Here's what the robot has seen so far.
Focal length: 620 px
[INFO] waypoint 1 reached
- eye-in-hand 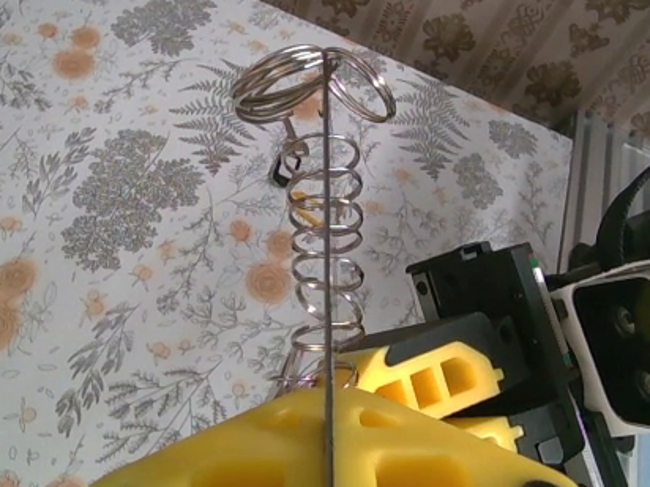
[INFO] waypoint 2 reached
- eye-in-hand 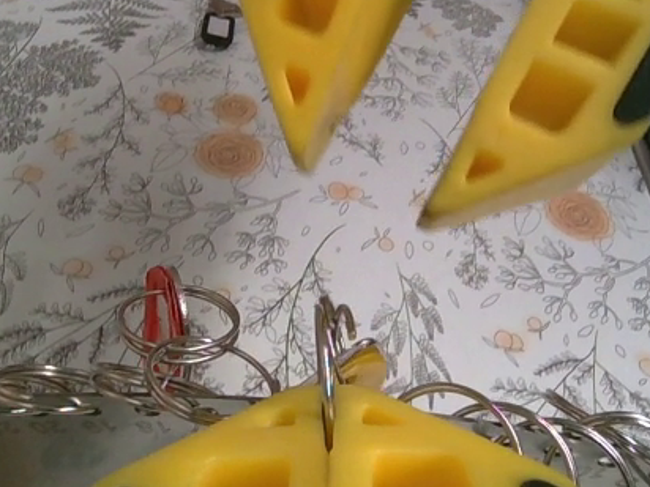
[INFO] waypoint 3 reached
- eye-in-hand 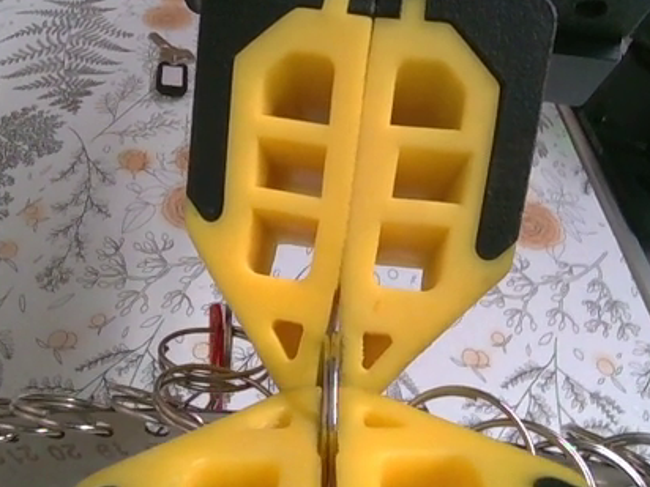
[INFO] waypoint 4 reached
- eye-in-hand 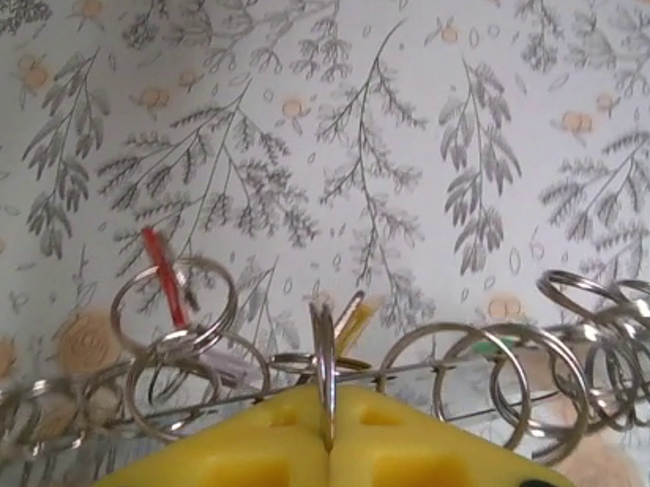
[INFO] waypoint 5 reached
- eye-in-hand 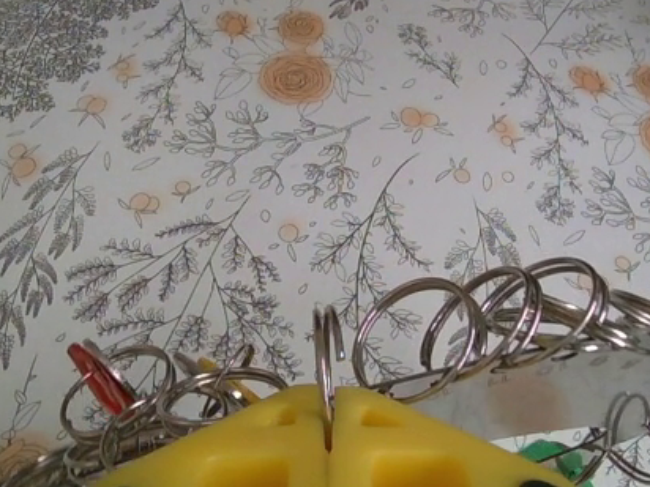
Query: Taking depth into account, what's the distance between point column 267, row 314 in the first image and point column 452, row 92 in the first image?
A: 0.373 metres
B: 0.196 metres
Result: A: 0.373 metres
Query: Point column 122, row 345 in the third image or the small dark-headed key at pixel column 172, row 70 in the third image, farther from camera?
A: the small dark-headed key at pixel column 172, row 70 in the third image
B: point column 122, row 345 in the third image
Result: A: the small dark-headed key at pixel column 172, row 70 in the third image
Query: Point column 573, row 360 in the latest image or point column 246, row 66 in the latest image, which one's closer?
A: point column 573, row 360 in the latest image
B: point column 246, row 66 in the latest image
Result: A: point column 573, row 360 in the latest image
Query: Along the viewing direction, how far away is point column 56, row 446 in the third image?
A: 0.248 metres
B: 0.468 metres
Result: A: 0.248 metres
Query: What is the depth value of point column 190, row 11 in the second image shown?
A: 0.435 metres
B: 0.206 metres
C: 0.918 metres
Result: A: 0.435 metres
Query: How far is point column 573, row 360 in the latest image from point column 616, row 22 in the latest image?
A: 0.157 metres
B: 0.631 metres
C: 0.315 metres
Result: C: 0.315 metres
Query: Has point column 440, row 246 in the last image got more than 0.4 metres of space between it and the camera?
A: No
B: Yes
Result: A: No
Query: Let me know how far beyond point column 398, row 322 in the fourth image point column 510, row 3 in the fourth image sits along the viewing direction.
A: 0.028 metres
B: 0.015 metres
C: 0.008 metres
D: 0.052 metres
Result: D: 0.052 metres
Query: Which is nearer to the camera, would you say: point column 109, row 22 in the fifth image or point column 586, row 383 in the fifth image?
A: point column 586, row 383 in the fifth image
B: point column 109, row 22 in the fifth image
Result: A: point column 586, row 383 in the fifth image
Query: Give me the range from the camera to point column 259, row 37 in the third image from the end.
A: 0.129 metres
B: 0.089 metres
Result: B: 0.089 metres
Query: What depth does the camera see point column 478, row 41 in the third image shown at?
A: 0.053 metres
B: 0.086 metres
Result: B: 0.086 metres
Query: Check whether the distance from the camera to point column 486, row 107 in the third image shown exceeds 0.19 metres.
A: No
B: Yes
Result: A: No
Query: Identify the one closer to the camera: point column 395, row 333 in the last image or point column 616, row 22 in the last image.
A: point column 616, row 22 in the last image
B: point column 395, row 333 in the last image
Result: B: point column 395, row 333 in the last image
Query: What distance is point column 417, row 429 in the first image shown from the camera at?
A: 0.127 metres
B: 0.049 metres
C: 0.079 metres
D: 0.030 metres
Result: C: 0.079 metres
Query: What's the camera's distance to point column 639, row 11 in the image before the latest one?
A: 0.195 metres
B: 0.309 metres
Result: B: 0.309 metres
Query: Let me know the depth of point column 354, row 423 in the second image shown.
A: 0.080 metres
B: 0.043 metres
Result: A: 0.080 metres
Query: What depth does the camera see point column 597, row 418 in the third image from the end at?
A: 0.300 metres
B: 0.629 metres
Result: A: 0.300 metres
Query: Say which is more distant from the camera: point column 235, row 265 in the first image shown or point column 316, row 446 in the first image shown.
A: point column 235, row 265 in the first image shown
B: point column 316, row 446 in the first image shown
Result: A: point column 235, row 265 in the first image shown
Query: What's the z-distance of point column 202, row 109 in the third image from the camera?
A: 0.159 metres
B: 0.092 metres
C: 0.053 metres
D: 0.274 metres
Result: B: 0.092 metres
